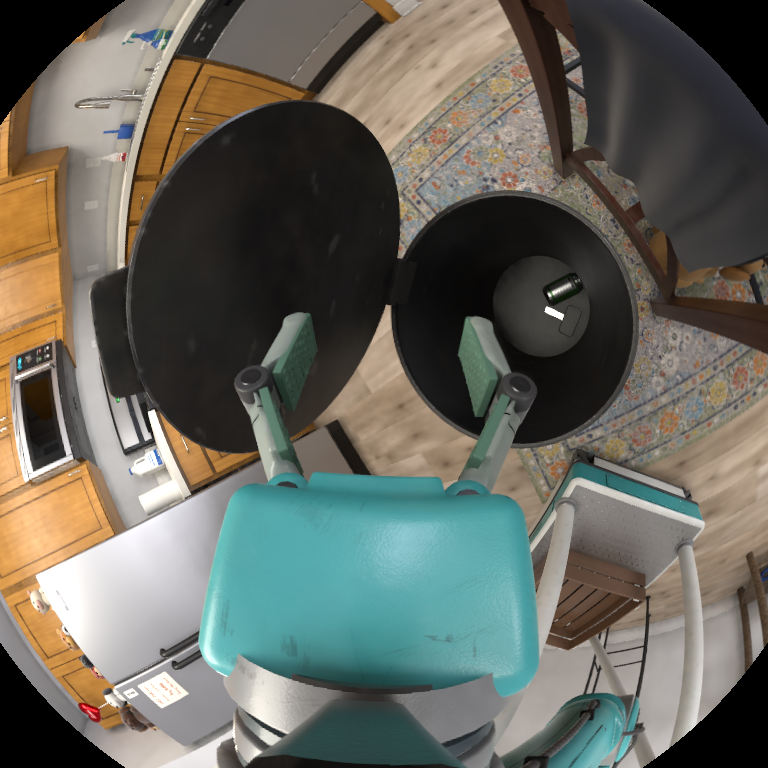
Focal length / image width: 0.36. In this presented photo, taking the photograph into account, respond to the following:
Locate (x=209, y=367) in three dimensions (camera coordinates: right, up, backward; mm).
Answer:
(-121, 11, -167)

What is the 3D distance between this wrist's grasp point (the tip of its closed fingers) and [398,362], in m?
1.061

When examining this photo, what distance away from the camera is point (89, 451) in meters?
0.961

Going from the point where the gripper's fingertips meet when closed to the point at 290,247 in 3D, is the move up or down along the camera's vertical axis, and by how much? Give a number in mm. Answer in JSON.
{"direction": "up", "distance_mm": 84}

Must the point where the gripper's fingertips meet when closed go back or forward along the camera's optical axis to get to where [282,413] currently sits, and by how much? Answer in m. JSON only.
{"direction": "back", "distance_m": 0.020}

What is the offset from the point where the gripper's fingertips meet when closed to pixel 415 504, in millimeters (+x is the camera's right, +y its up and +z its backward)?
(5, -46, 80)

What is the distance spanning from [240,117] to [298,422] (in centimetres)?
29.4

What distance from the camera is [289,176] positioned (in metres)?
0.149

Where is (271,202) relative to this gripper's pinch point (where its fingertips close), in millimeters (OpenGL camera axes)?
(-77, 102, -15)

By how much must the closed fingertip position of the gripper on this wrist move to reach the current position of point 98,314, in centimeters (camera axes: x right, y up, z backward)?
(-14.4, 1.4, 5.1)

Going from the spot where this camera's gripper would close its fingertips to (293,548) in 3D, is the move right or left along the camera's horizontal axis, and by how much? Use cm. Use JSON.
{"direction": "left", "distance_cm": 1.9}

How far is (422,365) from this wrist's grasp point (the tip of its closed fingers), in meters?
0.323

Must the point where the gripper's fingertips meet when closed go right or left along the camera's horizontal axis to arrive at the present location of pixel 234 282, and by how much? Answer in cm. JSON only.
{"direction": "left", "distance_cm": 10.0}

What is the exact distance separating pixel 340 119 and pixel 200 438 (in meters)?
0.277

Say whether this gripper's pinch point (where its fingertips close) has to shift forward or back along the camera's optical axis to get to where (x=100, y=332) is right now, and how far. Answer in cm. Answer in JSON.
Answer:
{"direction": "back", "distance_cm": 4.7}

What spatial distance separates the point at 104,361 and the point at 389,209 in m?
0.312

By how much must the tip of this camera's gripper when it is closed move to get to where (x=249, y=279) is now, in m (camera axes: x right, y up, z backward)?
(-0.094, 0.051, -0.033)

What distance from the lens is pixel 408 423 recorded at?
125.7 centimetres

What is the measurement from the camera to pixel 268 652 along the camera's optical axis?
30 millimetres

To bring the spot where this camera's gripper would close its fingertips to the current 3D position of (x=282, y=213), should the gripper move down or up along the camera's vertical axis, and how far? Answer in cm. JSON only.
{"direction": "up", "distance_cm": 10.0}
